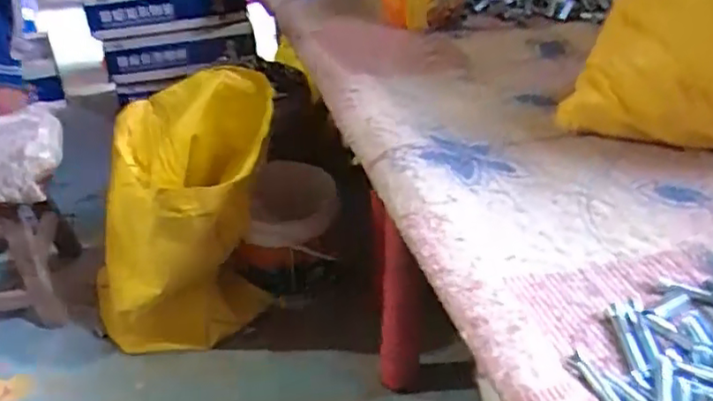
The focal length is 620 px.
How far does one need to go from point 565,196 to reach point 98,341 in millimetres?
848

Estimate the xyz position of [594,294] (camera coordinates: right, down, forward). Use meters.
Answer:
(0.162, 0.064, 0.423)

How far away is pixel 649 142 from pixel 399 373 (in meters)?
0.616

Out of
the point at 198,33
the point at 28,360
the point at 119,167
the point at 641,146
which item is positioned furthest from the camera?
the point at 198,33

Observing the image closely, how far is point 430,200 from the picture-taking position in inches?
19.82

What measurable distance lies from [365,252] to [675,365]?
76.5 centimetres

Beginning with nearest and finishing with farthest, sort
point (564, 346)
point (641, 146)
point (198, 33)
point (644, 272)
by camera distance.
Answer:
point (564, 346), point (644, 272), point (641, 146), point (198, 33)

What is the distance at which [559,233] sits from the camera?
1.588 ft

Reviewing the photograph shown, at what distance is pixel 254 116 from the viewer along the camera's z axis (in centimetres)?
93.6

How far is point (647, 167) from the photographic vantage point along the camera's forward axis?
563mm

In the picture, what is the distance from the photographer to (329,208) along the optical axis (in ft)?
3.611

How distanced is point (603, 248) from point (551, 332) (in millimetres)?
114

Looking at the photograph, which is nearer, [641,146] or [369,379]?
[641,146]

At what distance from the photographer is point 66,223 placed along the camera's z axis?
1283 mm

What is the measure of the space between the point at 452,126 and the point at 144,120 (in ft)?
1.832

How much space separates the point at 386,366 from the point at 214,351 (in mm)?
288

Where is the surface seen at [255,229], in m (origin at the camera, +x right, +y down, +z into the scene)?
(-0.171, 0.049, 1.055)

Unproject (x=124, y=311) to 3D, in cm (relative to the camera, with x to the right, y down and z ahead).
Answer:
(-37.5, 18.0, 100.9)

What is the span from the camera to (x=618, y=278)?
436mm

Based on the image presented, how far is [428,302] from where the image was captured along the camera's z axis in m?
0.988

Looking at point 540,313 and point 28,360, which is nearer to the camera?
point 540,313

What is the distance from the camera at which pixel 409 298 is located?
988 millimetres
